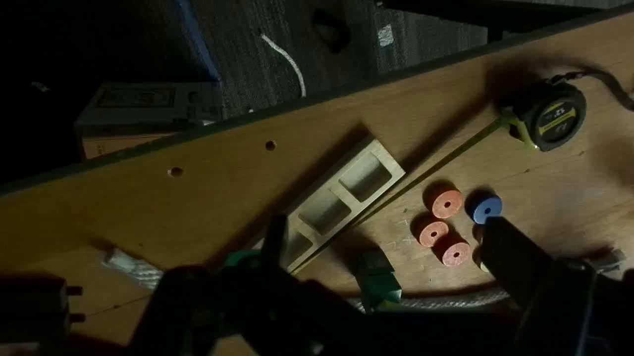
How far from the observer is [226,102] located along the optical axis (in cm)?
119.1

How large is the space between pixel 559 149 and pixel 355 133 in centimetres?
23.7

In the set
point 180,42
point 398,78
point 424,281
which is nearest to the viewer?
point 398,78

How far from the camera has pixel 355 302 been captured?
1.398ft

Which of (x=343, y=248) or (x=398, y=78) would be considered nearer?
(x=398, y=78)

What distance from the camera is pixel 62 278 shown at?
32.7 centimetres

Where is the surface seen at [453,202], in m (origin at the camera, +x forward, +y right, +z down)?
(0.381, 0.142, 0.024)

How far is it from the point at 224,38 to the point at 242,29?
0.195 feet

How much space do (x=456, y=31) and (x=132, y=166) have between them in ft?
4.148

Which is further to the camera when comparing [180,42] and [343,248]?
[180,42]

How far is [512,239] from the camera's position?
137 mm

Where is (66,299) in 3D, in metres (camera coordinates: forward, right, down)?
(0.332, -0.230, 0.109)

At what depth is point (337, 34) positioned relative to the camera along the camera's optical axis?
3.840 ft

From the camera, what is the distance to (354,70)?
1.244 metres

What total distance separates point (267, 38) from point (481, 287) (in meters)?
0.940

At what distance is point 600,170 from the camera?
42.5 centimetres

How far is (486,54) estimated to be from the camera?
1.042ft

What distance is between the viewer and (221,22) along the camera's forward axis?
3.517 feet

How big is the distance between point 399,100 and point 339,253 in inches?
6.82

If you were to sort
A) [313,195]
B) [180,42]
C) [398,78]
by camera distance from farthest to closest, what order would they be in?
[180,42] > [313,195] > [398,78]

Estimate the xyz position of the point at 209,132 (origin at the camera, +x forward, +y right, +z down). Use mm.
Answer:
(297, -89, -39)

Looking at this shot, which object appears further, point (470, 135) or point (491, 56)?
point (470, 135)

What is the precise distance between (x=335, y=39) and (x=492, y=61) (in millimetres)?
931
